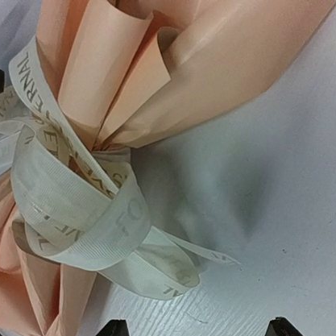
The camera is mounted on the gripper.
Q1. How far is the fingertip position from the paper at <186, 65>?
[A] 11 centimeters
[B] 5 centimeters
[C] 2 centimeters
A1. [A]

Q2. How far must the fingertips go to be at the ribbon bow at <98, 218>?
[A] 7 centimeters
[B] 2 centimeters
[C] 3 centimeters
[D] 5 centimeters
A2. [A]

